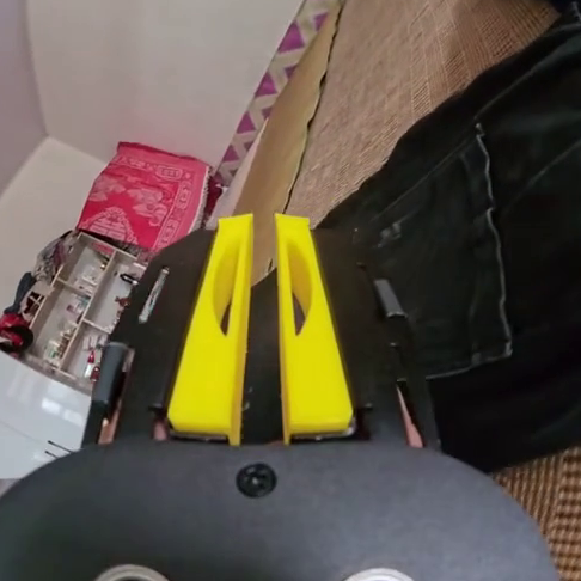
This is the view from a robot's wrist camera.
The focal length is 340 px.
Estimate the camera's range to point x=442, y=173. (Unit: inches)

Estimated at 10.2 inches.

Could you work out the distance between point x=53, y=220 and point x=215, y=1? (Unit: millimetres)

Close to 2337 millimetres.

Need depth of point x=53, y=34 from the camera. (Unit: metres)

It's 1.534 metres away.

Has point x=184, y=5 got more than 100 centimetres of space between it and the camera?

yes

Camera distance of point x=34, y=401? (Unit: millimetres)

It's 1803 millimetres away.

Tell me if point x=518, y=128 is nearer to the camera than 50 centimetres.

yes

